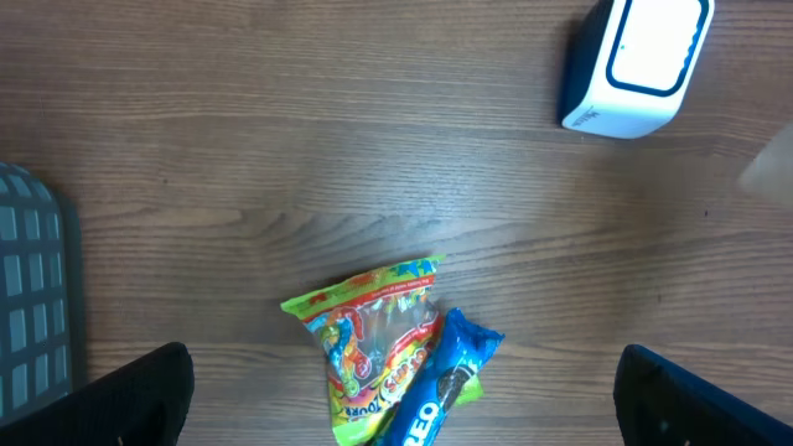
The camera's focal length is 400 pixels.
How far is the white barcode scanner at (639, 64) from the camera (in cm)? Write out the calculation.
Real span ≈ 10.4 cm
Endpoints: (572, 52), (690, 74)
Span in the image = √((690 - 572)² + (74 - 52)²) = 120 px
Distance from the camera = focal length × real span / span in the image = 400 × 10.4 / 120 = 34.7 cm
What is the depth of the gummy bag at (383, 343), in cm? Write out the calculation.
Real span ≈ 11.1 cm
Endpoints: (360, 276), (402, 394)
Span in the image = √((402 - 360)² + (394 - 276)²) = 125 px
Distance from the camera = focal length × real span / span in the image = 400 × 11.1 / 125 = 35.5 cm
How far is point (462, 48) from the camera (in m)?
0.402
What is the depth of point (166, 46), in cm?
37.2
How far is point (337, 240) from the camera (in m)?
0.384
